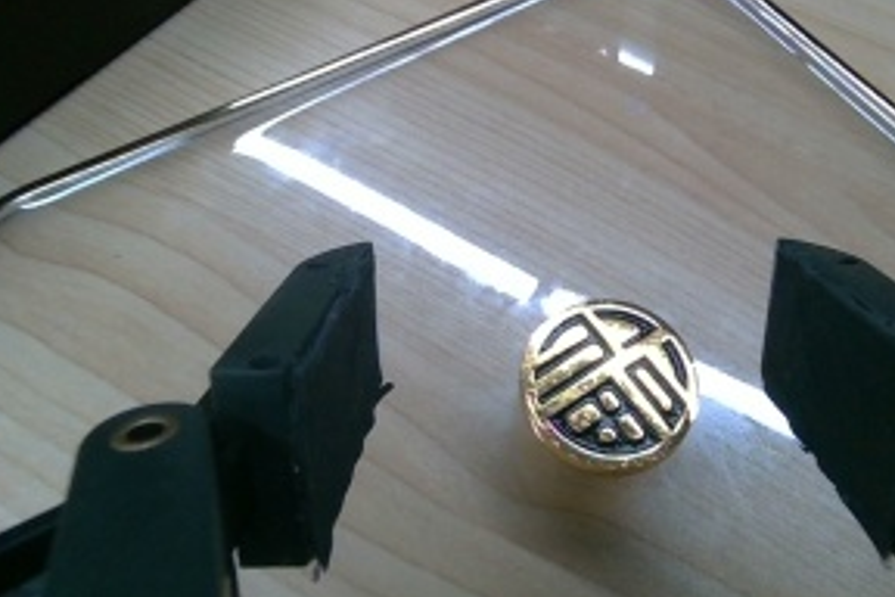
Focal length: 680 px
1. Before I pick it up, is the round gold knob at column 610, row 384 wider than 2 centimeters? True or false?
true
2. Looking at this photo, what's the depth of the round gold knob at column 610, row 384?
126 millimeters or so.
